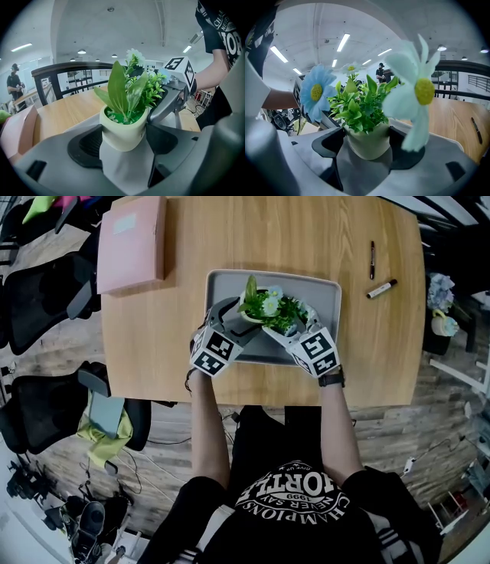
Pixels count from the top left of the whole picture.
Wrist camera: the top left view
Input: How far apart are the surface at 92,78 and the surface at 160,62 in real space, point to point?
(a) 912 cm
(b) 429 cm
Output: (a) 912 cm
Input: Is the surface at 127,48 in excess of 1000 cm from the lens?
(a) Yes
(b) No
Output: (b) No
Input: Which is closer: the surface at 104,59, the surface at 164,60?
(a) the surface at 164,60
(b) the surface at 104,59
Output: (a) the surface at 164,60
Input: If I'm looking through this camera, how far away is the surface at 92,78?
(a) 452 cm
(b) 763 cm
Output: (b) 763 cm
